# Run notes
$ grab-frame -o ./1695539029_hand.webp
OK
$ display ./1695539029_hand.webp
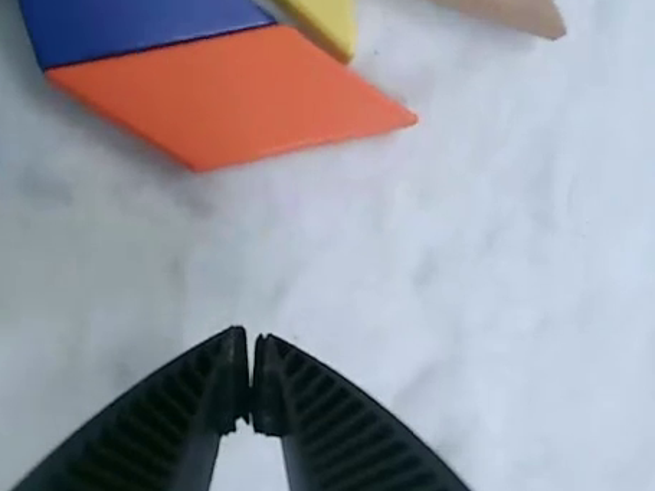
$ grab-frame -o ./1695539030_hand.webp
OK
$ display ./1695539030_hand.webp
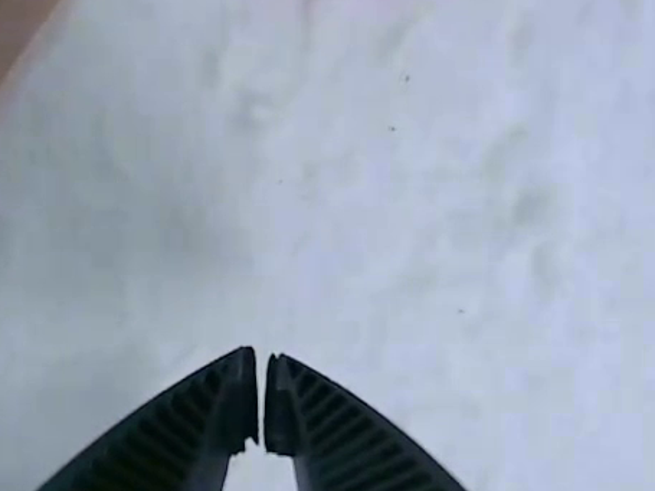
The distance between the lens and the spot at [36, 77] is 14.7 centimetres.
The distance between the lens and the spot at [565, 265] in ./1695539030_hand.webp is 17.3 centimetres.
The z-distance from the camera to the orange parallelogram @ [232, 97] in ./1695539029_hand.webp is 13.3 centimetres.
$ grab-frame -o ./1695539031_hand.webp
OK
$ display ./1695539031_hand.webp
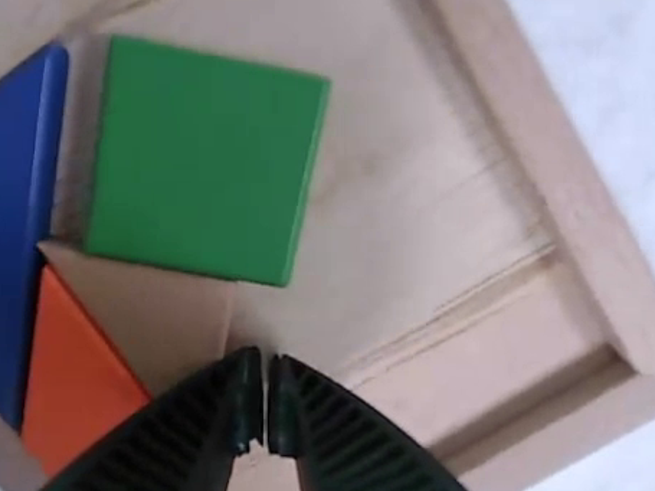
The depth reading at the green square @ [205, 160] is 10.6 centimetres.
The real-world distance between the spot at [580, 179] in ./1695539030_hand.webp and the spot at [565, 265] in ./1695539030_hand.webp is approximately 2.3 centimetres.
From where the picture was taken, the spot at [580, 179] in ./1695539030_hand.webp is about 17.3 centimetres away.
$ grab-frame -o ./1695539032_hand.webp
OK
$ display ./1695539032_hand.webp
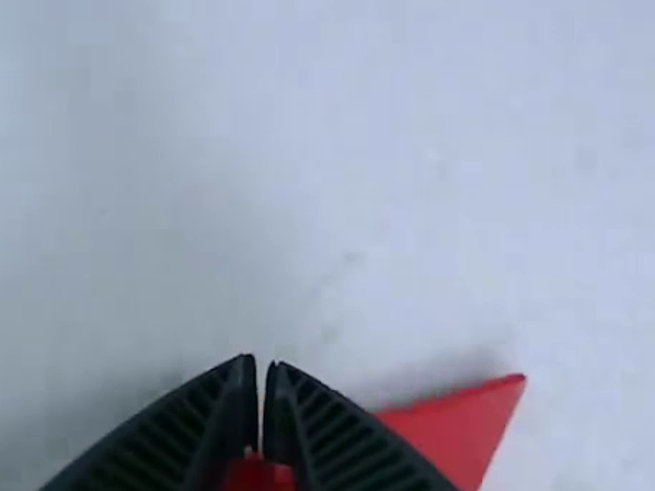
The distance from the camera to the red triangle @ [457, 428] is 13.9 centimetres.
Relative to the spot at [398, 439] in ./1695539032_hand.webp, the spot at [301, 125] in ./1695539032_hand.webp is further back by 5.9 centimetres.
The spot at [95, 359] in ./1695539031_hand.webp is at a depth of 11.1 centimetres.
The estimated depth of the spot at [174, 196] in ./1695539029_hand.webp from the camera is 13.8 centimetres.
